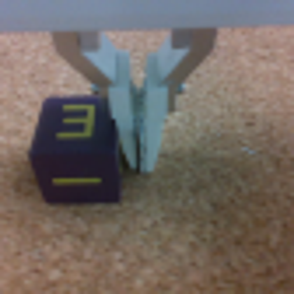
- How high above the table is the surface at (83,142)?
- roughly 2.9 cm
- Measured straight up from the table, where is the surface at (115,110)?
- roughly 3.8 cm
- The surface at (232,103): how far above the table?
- roughly 0.0 cm
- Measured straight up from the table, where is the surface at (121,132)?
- roughly 2.5 cm
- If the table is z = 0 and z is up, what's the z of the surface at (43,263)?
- roughly 0.0 cm
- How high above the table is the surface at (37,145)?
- roughly 2.8 cm
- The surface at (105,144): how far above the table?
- roughly 2.9 cm
